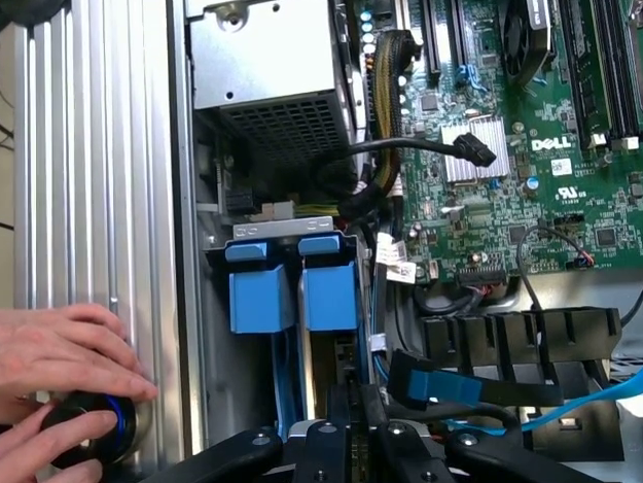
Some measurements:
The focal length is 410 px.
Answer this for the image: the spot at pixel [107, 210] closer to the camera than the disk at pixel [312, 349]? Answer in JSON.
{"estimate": false}
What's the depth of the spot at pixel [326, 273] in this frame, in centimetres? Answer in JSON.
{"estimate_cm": 17.3}
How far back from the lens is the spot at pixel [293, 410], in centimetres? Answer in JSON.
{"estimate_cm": 19.5}
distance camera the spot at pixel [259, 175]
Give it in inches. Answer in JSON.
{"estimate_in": 9.1}
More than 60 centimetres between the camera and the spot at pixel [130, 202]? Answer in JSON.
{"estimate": false}
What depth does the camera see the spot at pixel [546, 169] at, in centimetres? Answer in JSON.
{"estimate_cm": 29.6}
